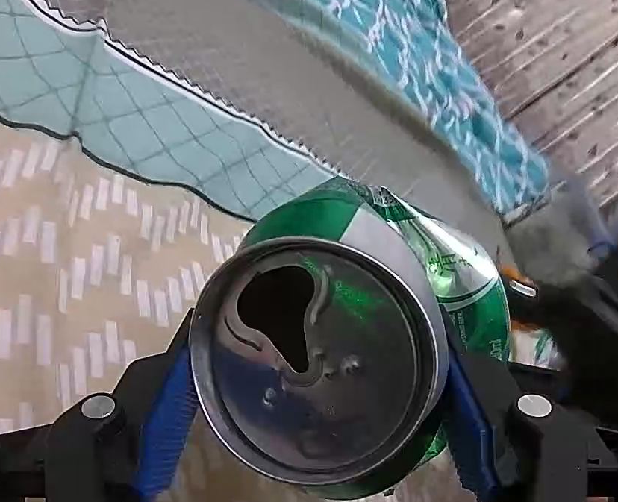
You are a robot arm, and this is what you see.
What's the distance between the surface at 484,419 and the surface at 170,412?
~0.060 m
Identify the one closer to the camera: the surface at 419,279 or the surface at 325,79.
the surface at 419,279
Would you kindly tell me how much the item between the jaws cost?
Sorry, the photo can't tell me that.
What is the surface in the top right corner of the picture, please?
It looks like wooden planks.
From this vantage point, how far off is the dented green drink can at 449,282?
~0.129 m
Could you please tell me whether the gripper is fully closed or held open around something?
Held open around something.
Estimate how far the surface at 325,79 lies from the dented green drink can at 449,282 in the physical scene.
~0.398 m
